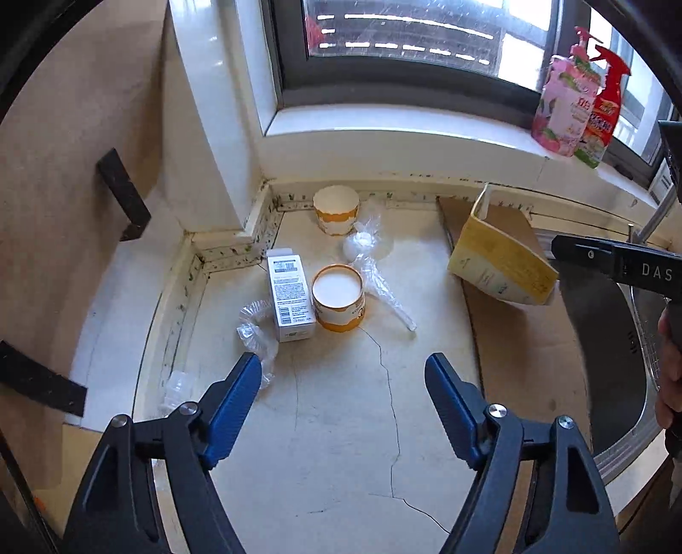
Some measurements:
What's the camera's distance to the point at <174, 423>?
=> The camera is 63 mm from the point at <174, 423>.
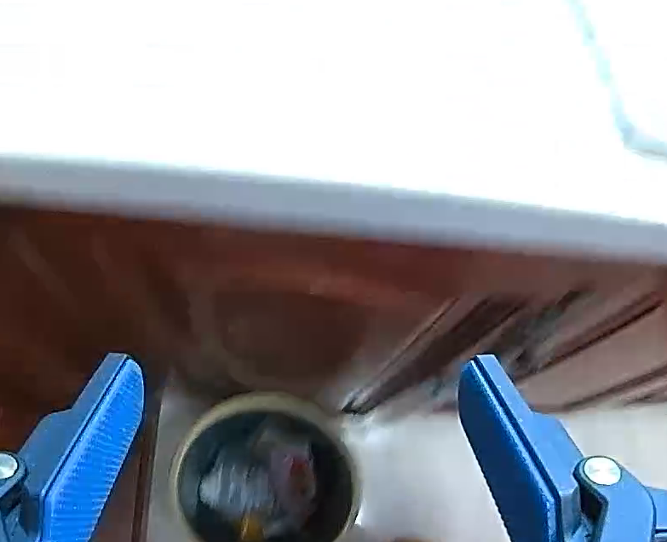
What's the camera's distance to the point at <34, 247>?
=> The camera is 270 mm from the point at <34, 247>.
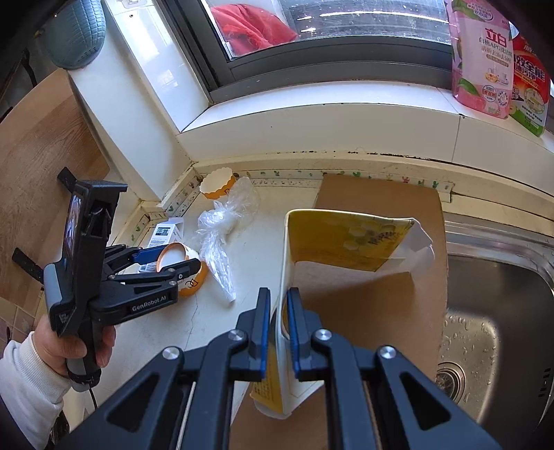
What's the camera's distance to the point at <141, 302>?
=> The camera is 136 mm from the point at <141, 302>.
